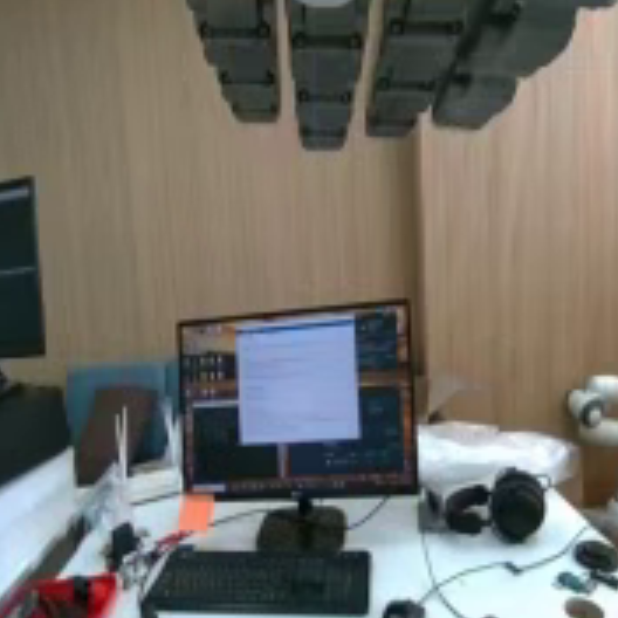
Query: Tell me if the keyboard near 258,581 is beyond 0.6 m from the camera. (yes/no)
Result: yes
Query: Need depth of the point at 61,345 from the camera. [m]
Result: 2.393 m
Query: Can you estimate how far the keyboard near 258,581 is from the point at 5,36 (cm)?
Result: 245.5 cm
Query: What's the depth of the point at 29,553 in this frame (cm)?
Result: 110.5 cm
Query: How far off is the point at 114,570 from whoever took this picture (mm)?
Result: 1020 mm
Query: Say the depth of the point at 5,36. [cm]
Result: 236.0 cm
